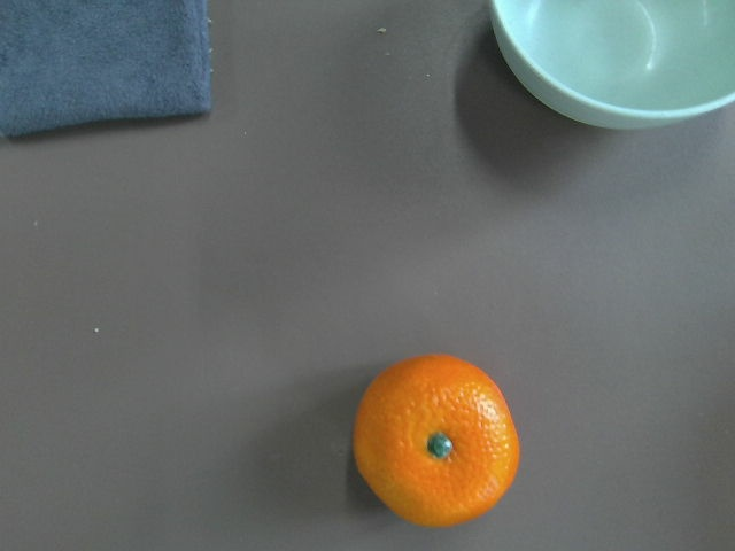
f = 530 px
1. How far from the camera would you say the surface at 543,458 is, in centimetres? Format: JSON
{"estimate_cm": 24.3}
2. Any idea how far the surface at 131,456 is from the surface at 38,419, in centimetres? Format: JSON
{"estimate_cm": 4.9}
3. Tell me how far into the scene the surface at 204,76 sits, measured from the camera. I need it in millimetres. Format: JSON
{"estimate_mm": 264}
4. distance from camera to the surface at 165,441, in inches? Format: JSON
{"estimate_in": 9.9}
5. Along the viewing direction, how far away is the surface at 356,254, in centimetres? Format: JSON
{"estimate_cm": 25.5}
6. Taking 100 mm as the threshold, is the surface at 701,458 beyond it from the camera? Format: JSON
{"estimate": true}
